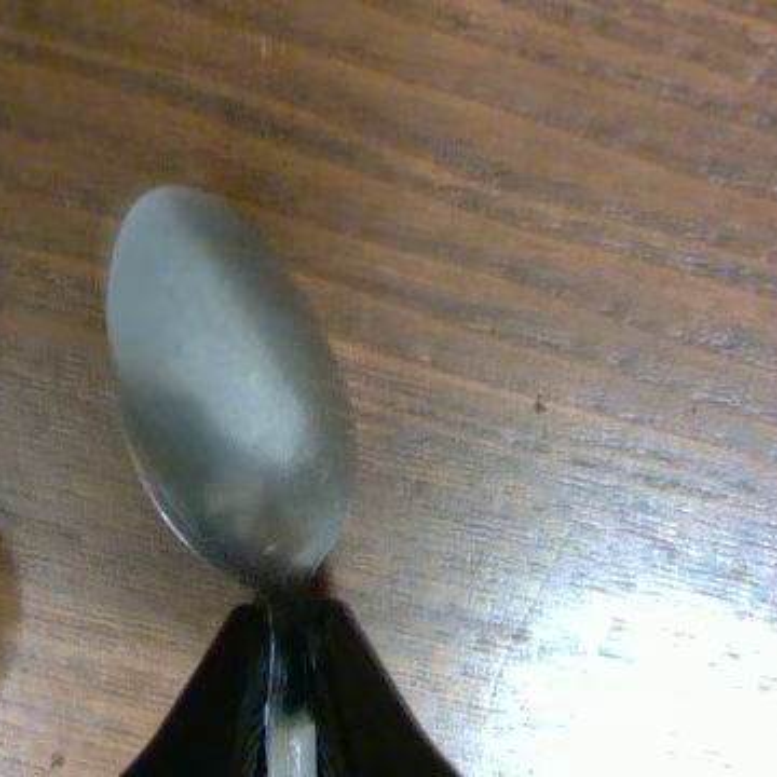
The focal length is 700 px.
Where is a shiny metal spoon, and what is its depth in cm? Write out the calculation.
Position in the image: (234, 391)
Edges: (160, 510), (353, 435)
Span in the image = √((353 - 160)² + (510 - 435)²) = 207 px
Actual span ≈ 2.7 cm
Depth = focal length · actual span / span in the image = 700 · 2.7 / 207 = 9.1 cm
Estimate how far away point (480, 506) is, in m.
0.092
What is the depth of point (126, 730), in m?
0.105
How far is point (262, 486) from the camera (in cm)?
9.0
